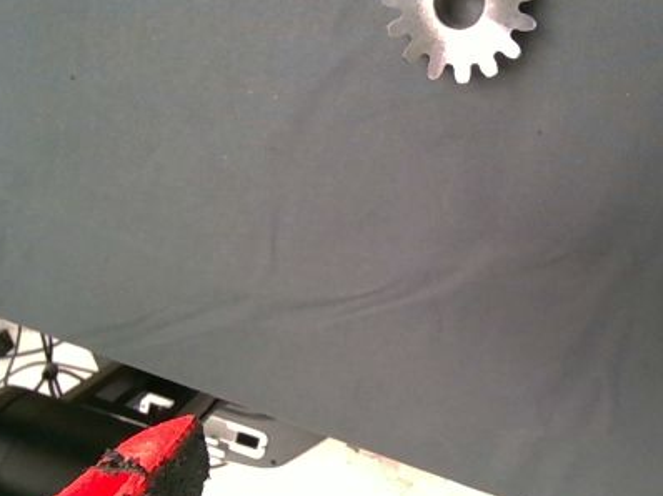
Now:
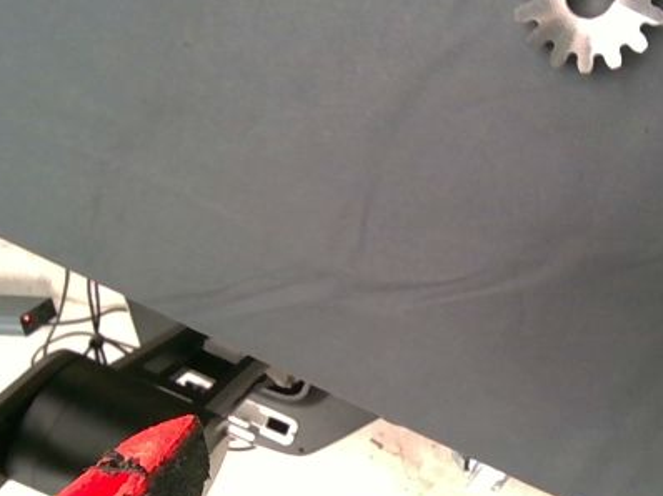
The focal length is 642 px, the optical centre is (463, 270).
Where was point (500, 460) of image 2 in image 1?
[436, 465]
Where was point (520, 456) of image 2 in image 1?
[455, 460]
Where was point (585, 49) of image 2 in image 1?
[460, 59]
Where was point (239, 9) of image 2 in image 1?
[121, 38]
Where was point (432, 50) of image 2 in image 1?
[319, 68]
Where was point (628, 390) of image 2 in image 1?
[553, 387]
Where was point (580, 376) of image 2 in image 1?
[505, 377]
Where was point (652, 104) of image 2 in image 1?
[541, 106]
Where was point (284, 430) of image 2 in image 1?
[254, 443]
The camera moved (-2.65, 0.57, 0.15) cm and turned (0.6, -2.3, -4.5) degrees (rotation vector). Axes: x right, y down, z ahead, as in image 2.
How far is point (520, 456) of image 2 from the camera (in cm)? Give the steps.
In image 1: (455, 460)
Lens distortion: small
Without the rotation = (455, 460) rotated by (-0.6, 2.3, 4.5) degrees = (466, 467)
Shift in x = 466 − 520 = -54 px
Pixels from centre = 466 − 463 = 3 px
Depth = (focal length × move right − pixels from centre × move ahead) ÷ shift = (642 × (-2.65) − 3 × 0.15) ÷ (-54) = (-1701.3 − 0.45) ÷ (-54) = -1701.75 ÷ (-54) = 31.5 cm
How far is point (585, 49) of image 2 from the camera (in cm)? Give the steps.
In image 1: (460, 59)
Lens distortion: small
Without the rotation = (460, 59) rotated by (-0.6, 2.3, 4.5) degrees = (502, 68)
Shift in x = 502 − 585 = -83 px
Pixels from centre = 502 − 463 = 39 px
Depth = (focal length × move right − pixels from centre × move ahead) ÷ shift = (642 × (-2.65) − 39 × 0.15) ÷ (-83) = (-1701.3 − 5.85) ÷ (-83) = -1707.15 ÷ (-83) = 20.6 cm
